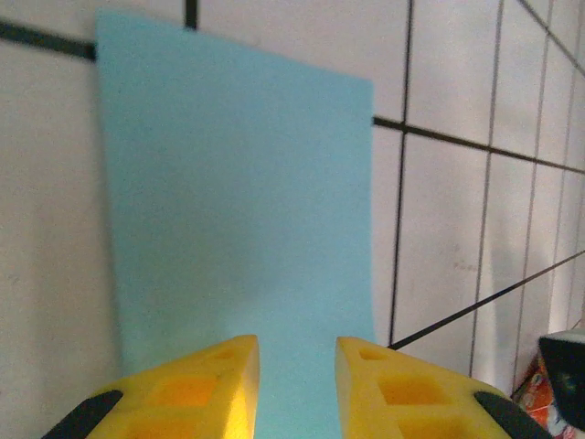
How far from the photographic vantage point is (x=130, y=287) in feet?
0.28

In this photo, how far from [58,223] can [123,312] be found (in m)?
0.03

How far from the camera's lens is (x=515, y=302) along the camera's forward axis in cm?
29.0

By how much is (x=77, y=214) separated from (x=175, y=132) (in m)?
0.03

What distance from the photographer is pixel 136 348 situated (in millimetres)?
87

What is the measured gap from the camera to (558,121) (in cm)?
32.9

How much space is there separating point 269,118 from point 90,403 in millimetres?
82

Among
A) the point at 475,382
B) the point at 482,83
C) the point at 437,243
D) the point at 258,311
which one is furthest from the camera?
the point at 482,83

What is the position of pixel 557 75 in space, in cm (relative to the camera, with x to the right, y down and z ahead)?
(23.1, -12.7, 31.0)

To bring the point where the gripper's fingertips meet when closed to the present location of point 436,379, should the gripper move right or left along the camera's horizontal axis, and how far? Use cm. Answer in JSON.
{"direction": "right", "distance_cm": 2.6}

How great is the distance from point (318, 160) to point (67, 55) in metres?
0.08

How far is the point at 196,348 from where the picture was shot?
0.10m

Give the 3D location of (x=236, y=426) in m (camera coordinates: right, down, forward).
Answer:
(-0.010, 0.036, 0.063)

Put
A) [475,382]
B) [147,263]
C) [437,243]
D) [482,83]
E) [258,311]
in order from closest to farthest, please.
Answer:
[475,382]
[147,263]
[258,311]
[437,243]
[482,83]

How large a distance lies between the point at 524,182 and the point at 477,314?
116 millimetres

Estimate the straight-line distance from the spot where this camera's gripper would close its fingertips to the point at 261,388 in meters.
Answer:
0.03

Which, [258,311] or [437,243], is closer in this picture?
[258,311]

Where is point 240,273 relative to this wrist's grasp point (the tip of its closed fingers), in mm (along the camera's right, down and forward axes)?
(-16, -19, 12)

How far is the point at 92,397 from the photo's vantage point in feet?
0.20

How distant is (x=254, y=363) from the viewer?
0.09 metres

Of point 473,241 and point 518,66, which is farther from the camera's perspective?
point 518,66

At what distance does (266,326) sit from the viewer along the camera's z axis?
0.12 meters

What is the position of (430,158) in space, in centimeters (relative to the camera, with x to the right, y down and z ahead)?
(6.8, -3.1, 17.5)

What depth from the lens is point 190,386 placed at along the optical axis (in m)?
0.07

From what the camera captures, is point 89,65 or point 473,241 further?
point 473,241

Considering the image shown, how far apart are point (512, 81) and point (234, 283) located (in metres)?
0.24

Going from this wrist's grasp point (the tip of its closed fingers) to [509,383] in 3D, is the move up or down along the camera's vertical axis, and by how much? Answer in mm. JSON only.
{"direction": "down", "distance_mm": 102}
